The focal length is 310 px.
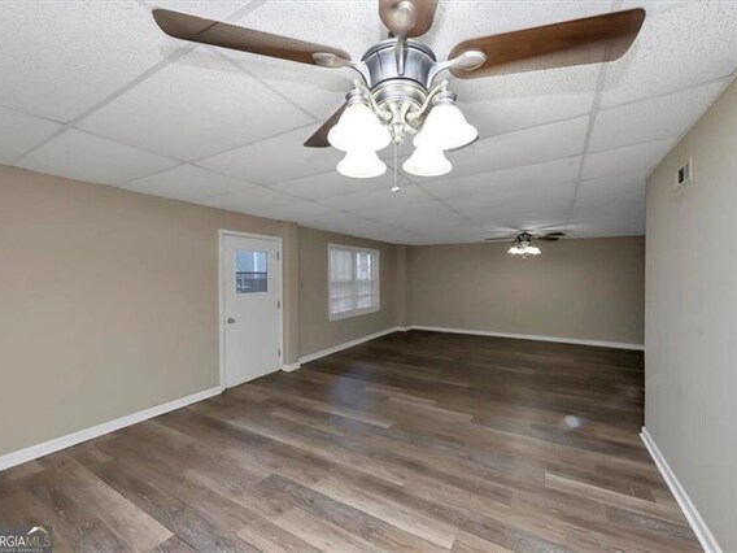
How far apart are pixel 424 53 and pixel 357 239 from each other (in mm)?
5584

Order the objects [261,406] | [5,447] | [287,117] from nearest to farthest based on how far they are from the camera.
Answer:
1. [287,117]
2. [5,447]
3. [261,406]

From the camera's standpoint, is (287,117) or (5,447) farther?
(5,447)

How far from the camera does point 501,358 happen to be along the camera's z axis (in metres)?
5.19

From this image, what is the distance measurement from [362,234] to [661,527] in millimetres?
5159

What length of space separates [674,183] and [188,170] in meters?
3.39

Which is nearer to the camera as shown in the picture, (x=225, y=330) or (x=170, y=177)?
(x=170, y=177)

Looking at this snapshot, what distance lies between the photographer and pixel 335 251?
6036 millimetres

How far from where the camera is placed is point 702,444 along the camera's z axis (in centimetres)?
155

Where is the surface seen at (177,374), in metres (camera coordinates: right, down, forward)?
(-2.05, 1.06, 3.50)

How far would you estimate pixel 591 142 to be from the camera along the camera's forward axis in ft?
5.81

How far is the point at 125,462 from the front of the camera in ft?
8.18

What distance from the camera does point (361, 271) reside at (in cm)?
677

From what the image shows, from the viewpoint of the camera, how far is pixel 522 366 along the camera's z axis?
474 centimetres

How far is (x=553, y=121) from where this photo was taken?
1.55 metres

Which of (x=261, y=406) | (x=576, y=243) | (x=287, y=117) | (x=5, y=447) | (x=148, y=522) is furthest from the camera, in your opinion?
(x=576, y=243)

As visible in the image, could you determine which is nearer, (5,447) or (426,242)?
(5,447)

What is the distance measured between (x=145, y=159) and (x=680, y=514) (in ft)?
13.3

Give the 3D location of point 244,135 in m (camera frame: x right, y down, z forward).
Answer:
(-0.69, -0.80, 1.81)

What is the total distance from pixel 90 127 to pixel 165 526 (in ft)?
7.43

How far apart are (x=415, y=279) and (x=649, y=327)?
19.1 feet

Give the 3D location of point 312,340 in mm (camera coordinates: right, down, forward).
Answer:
(-927, 1089, 5325)

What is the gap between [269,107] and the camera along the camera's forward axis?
1.50 meters
